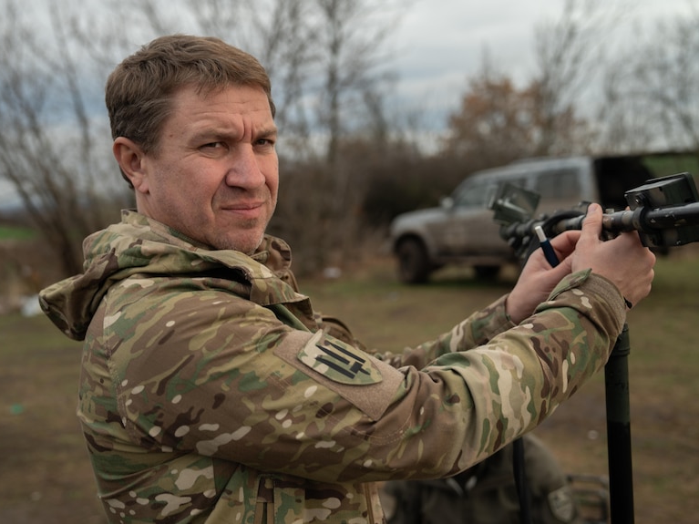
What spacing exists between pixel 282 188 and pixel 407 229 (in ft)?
10.8

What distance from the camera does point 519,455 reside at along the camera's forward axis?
6.23ft

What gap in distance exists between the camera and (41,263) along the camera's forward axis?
13.5 metres

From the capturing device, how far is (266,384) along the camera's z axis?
3.65 ft

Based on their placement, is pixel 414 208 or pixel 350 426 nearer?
pixel 350 426

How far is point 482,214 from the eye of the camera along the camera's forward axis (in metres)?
10.6

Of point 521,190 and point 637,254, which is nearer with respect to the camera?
point 637,254

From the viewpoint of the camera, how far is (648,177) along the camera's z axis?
9.87 metres

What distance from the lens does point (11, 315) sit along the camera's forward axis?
10.7 meters

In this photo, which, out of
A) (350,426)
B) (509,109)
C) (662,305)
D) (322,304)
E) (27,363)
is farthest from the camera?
(509,109)

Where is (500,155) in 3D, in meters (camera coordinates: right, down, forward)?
(4.71, -3.32, 19.75)

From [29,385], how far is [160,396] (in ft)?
19.8

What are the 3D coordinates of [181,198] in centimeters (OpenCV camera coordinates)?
(-37, -14, 139)

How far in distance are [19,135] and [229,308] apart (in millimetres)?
12576

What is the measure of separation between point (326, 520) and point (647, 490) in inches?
119

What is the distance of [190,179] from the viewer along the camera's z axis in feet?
4.53

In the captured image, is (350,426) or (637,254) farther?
(637,254)

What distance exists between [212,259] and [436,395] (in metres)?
0.51

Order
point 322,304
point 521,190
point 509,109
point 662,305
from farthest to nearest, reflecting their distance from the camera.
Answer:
1. point 509,109
2. point 322,304
3. point 662,305
4. point 521,190

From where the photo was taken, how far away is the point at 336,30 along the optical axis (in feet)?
45.8

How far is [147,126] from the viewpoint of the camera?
1.38 m

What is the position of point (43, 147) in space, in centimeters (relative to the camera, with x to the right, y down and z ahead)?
(-597, -224, 1217)

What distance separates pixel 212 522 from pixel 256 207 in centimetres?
68
